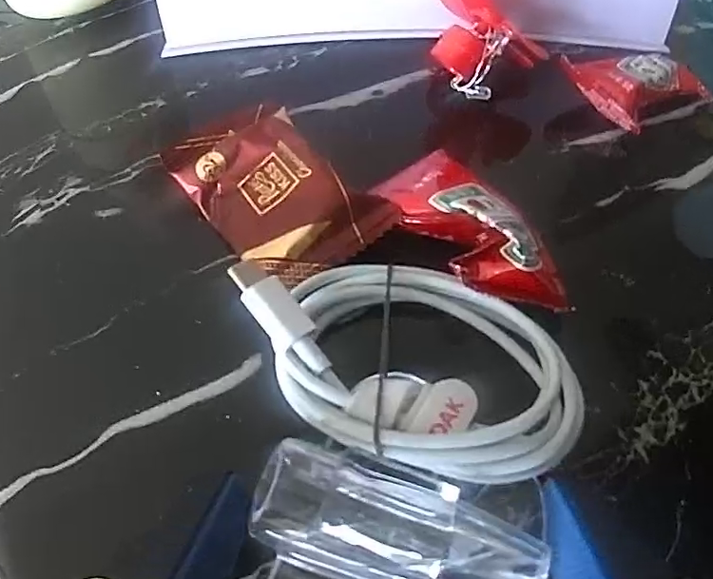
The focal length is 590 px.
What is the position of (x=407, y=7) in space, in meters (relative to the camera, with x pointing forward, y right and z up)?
(0.210, 0.018, 0.111)

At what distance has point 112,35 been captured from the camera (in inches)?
9.39

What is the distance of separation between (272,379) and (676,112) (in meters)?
0.181

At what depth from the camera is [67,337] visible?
0.148 m

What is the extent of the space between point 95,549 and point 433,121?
16.3cm

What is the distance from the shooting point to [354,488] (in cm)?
10.4

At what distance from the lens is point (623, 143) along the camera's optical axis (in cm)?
18.5

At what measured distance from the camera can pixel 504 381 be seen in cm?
13.6

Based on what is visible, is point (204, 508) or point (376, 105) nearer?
point (204, 508)

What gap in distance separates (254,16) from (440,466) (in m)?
0.184

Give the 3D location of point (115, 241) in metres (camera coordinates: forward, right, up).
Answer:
(0.166, -0.073, 0.015)

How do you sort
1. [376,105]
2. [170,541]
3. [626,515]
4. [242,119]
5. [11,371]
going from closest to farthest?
[170,541] → [626,515] → [11,371] → [242,119] → [376,105]

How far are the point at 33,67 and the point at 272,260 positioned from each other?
0.185 m

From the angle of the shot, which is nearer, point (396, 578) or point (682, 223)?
point (396, 578)

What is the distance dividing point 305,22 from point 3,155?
0.130 m

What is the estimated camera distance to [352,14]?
8.36 inches

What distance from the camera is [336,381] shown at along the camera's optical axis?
12.0 cm

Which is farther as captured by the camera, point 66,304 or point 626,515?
point 66,304

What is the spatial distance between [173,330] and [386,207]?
0.065 m

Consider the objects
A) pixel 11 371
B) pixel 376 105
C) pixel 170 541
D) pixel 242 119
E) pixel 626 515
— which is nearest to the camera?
pixel 170 541

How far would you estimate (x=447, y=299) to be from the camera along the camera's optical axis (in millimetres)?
141

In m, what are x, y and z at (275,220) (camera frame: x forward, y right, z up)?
(0.153, -0.022, 0.018)

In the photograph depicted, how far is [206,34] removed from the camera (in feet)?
0.708
